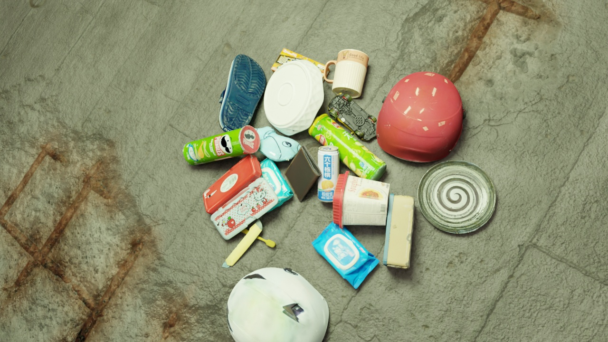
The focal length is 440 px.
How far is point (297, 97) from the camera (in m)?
1.135
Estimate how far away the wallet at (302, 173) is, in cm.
111.7
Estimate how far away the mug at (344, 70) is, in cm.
116.4
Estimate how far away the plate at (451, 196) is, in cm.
104.4
